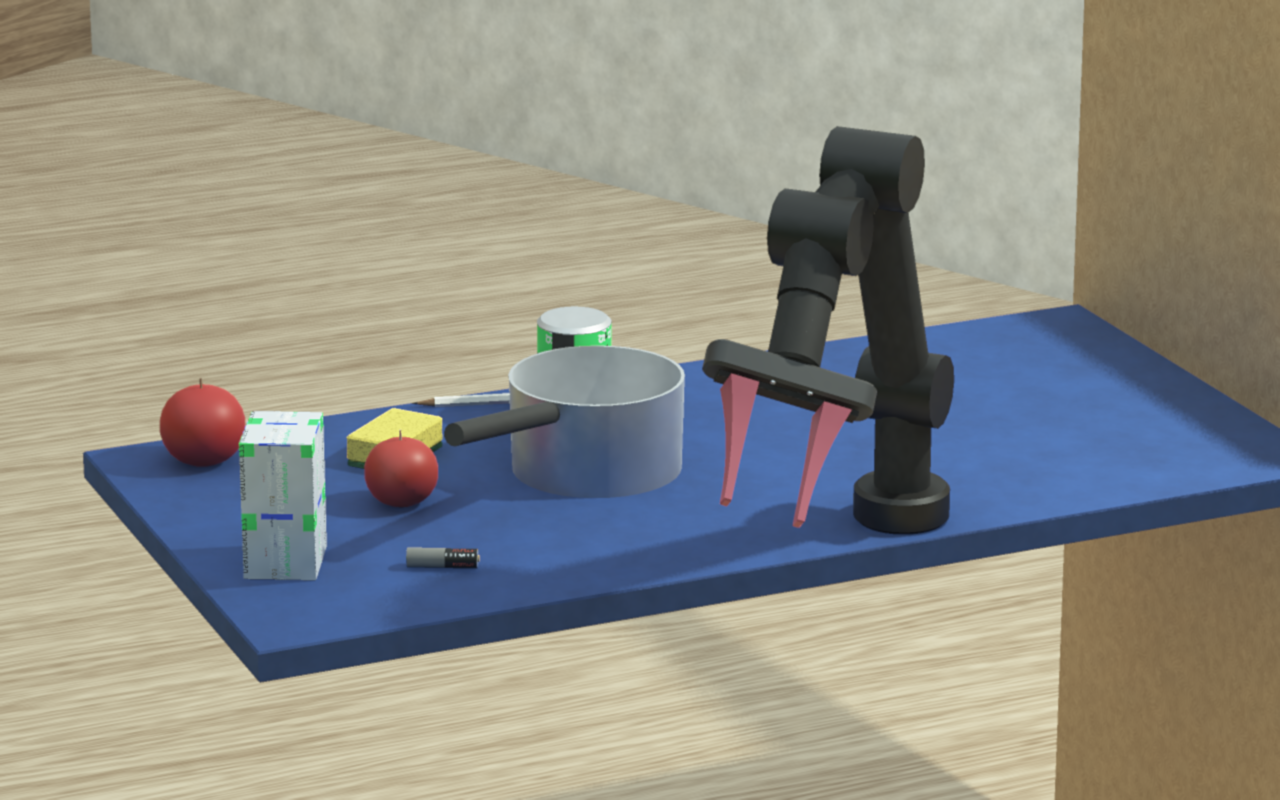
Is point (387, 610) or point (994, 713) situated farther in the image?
point (994, 713)

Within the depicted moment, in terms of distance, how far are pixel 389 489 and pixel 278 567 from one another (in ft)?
0.594

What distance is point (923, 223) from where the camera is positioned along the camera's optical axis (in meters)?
6.797

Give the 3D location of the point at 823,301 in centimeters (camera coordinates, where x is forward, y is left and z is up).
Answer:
(374.7, -16.1, 8.6)

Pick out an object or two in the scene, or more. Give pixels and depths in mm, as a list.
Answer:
- box (283,495): 3865 mm
- pencil (466,400): 4315 mm

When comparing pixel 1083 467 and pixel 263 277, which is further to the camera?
pixel 263 277

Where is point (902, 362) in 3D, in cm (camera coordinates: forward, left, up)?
(393.6, -24.2, 3.5)

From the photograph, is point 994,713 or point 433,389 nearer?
point 994,713

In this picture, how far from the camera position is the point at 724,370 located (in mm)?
3712

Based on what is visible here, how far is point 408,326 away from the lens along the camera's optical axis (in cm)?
654.0

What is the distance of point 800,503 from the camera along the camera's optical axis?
368.7 centimetres

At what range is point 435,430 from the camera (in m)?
4.192

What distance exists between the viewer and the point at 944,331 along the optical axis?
4.531 m

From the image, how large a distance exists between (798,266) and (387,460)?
1.632ft

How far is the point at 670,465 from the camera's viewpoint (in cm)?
411.5

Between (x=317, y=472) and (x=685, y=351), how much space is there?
2.573 meters

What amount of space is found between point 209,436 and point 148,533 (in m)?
0.144

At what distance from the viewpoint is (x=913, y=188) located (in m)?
3.817
